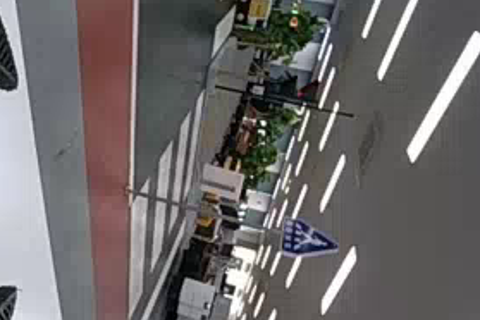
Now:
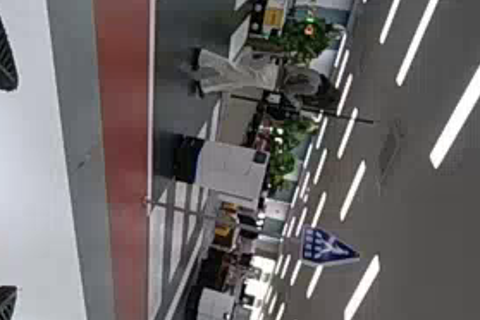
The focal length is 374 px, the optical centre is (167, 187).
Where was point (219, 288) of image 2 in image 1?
[200, 278]
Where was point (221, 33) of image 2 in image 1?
[206, 22]
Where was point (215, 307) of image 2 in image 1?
[196, 296]
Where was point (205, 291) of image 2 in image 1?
[186, 281]
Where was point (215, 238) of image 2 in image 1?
[197, 228]
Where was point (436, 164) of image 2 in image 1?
[412, 159]
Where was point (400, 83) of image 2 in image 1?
[380, 78]
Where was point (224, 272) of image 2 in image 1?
[205, 262]
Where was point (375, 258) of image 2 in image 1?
[352, 250]
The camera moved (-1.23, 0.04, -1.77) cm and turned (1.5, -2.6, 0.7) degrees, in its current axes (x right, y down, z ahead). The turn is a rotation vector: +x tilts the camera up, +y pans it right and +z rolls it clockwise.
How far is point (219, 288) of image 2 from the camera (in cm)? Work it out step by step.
In image 1: (200, 278)
Lens distortion: small
Corrected for the turn = (200, 278) rotated by (-1.5, 2.6, -0.7) degrees = (219, 288)
Parallax in x = 219 - 219 = 0 px, too small to triangulate
Depth by eye ≈ 925.2 cm
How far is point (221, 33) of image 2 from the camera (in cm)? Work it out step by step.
In image 1: (206, 22)
Lens distortion: small
Corrected for the turn = (206, 22) rotated by (-1.5, 2.6, -0.7) degrees = (221, 32)
Parallax in y = 32 - 33 = -1 px, too small to triangulate
Depth by eye ≈ 550.8 cm
